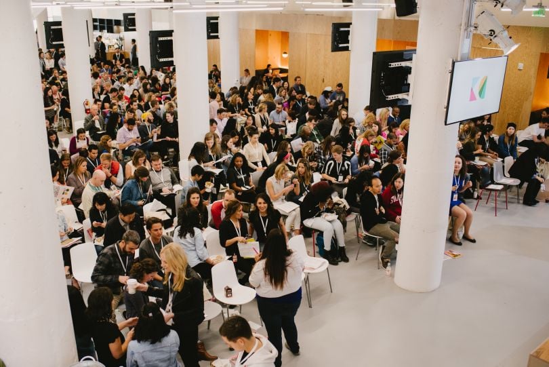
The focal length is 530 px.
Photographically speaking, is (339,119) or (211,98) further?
(211,98)

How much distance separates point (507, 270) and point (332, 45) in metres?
7.68

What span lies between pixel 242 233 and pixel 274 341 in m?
1.82

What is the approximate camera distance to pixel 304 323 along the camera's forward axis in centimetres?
616

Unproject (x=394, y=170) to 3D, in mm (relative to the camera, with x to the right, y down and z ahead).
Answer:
(1941, -209, 8555)

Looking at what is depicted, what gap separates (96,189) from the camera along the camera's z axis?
7484 millimetres

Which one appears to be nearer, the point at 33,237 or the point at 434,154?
the point at 33,237

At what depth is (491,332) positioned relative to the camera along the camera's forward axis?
609 cm

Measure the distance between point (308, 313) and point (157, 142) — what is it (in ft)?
20.4

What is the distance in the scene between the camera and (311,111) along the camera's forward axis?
12719 mm

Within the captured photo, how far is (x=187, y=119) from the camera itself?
10.5m

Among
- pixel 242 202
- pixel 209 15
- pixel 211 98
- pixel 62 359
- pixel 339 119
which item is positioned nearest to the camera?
pixel 62 359

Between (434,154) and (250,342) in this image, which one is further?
(434,154)

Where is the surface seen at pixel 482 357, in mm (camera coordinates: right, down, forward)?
(2240, 1872, 5668)

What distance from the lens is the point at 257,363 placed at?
3.98m

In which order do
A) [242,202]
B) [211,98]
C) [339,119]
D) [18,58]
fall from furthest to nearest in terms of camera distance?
[211,98], [339,119], [242,202], [18,58]

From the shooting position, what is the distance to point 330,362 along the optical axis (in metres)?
5.51

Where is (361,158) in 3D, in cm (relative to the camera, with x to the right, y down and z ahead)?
(152, -44, 920)

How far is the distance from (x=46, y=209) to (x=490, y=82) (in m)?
5.38

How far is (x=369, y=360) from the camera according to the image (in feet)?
18.3

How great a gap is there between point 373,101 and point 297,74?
13.5 metres

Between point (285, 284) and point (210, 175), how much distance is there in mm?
3857

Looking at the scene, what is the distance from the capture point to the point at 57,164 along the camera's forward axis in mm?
8516
